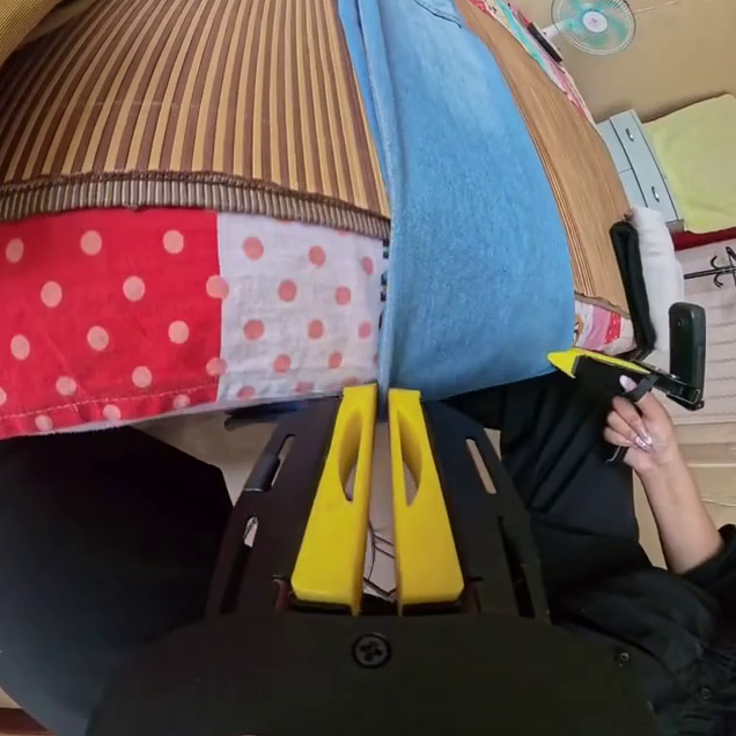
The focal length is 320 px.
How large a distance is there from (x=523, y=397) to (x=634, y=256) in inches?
23.93

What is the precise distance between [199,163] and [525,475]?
0.654 m

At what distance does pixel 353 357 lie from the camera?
0.685 ft

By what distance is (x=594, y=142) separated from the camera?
3.166 ft

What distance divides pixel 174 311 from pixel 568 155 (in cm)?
92.5

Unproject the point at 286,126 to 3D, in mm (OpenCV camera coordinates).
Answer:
(-51, -147, 166)

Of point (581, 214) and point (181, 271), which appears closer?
point (181, 271)

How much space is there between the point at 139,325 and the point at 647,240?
112.3 centimetres

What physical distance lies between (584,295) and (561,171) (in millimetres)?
307

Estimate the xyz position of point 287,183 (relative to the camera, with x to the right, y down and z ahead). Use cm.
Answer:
(-4.4, -10.1, 16.2)

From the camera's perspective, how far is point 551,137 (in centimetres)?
57.0

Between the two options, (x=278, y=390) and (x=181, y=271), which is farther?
(x=278, y=390)

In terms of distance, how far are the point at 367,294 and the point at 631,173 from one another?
9.880 feet

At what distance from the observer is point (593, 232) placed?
0.596 m

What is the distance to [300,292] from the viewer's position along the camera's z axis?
0.173 metres

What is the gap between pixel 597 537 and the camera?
40.8cm

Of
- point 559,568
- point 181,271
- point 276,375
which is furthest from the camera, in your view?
point 559,568

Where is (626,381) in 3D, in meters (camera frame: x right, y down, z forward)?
(0.286, 0.008, 0.292)

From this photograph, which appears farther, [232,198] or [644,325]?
[644,325]

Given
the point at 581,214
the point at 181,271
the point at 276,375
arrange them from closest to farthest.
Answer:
the point at 181,271 < the point at 276,375 < the point at 581,214

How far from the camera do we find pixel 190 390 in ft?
0.518

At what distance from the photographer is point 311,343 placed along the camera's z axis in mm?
188

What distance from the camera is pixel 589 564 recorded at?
374mm
